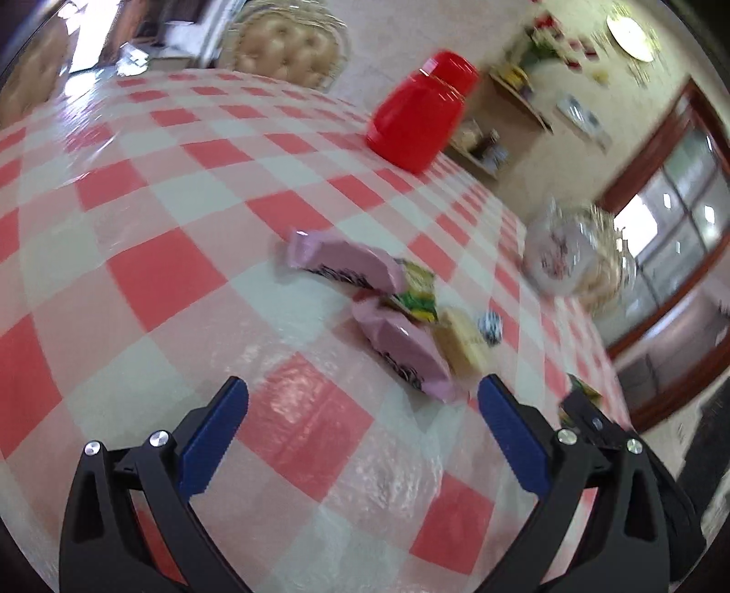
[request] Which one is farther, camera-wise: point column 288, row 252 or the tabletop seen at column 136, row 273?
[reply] It would be point column 288, row 252.
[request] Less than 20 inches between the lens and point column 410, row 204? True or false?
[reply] True
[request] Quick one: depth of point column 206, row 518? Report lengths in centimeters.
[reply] Roughly 7.3 centimeters from the viewpoint.
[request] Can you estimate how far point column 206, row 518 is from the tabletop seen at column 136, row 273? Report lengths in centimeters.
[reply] They're about 12.6 centimeters apart.
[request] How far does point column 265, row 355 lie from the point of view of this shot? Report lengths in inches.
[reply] Around 5.3 inches.
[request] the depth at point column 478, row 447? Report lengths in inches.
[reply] 6.5 inches, roughly.
